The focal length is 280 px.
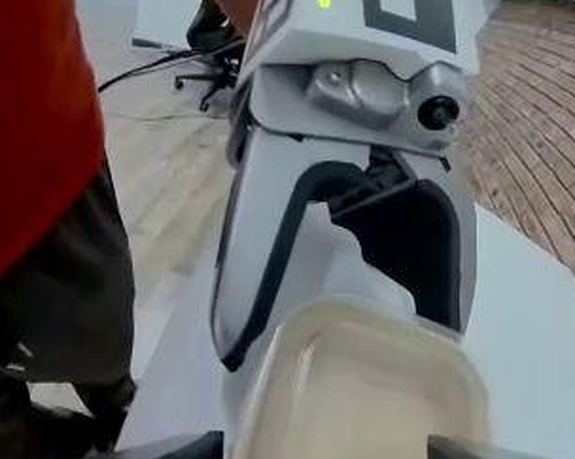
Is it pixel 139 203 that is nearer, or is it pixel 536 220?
pixel 536 220

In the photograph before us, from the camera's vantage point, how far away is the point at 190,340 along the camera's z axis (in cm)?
16.4

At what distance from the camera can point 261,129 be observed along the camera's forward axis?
0.112m

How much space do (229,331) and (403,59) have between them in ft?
0.404

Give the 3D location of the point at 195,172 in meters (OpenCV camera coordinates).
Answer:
(-0.453, -0.289, 1.439)

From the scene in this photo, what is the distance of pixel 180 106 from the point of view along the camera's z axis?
185.9 cm

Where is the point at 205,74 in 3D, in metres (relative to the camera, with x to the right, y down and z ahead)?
(-0.601, -1.141, 2.049)

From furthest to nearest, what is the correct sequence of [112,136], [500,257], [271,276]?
[112,136]
[500,257]
[271,276]

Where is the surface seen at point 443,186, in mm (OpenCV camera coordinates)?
(79, -25, 138)

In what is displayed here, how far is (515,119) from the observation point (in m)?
1.004

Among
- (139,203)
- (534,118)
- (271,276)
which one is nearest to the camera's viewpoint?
(271,276)

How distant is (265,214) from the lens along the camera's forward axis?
107 mm

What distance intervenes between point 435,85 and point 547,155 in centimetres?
105.7

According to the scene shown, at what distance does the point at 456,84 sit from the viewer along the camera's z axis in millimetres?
107

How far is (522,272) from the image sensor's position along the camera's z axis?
326 mm

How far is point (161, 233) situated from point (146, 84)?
4.858 ft

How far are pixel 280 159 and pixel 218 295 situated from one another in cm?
5.6

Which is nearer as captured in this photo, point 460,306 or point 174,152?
point 460,306

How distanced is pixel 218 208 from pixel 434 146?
1.229 meters

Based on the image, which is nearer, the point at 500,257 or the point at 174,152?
the point at 500,257

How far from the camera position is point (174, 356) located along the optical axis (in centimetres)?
15.5

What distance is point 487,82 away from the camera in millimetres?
1371
